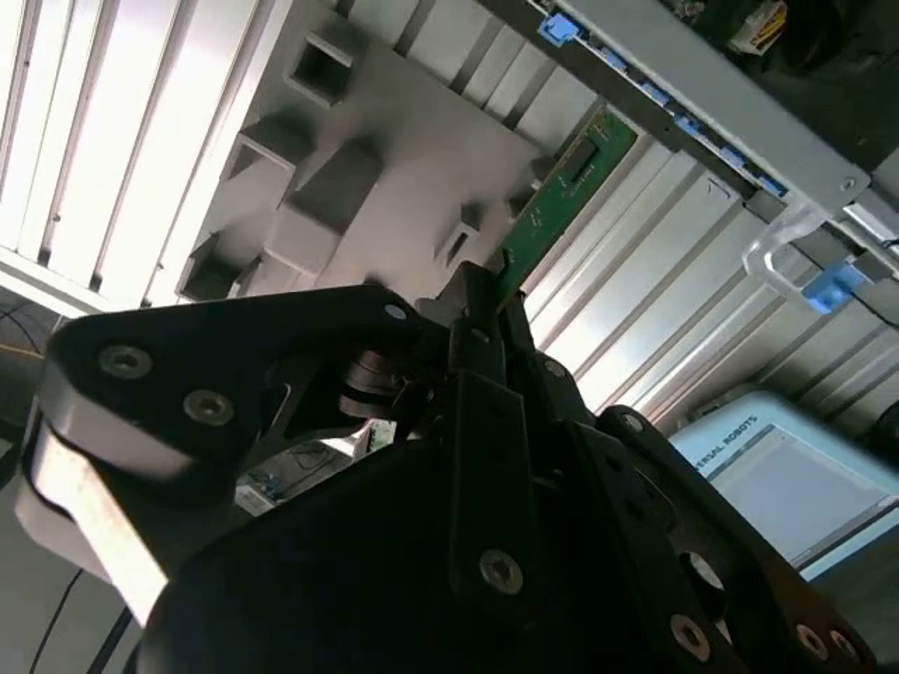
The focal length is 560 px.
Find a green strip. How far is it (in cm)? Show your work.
Position in the image: (576, 179)
Endpoints: (497, 278), (621, 120)
Size in the image = sqrt((621 - 497)^2 + (278 - 120)^2) = 201 px
Physical size ≈ 5.1 cm
Distance = focal length * physical size / size in the image = 560 * 5.1 / 201 = 14.2 cm
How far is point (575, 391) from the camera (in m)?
0.129
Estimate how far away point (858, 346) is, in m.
0.421
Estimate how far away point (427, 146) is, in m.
0.356
